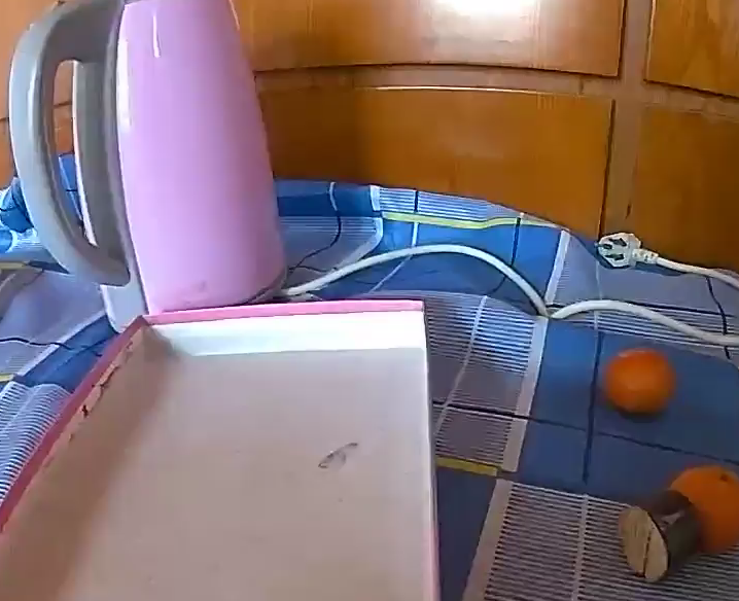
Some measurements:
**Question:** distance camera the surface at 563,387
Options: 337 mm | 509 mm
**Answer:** 337 mm

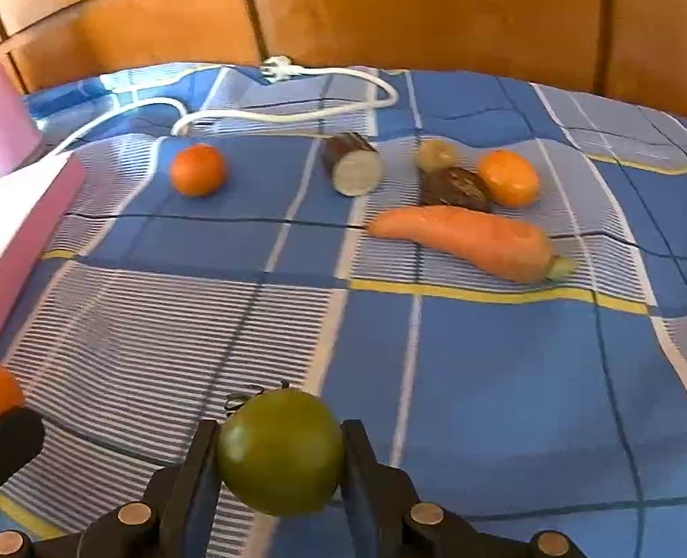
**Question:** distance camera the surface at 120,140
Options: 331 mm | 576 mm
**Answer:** 331 mm

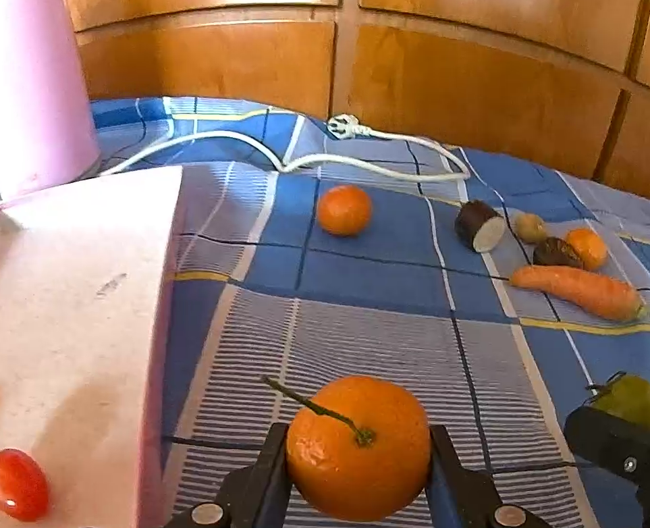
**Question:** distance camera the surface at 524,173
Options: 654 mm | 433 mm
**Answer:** 433 mm

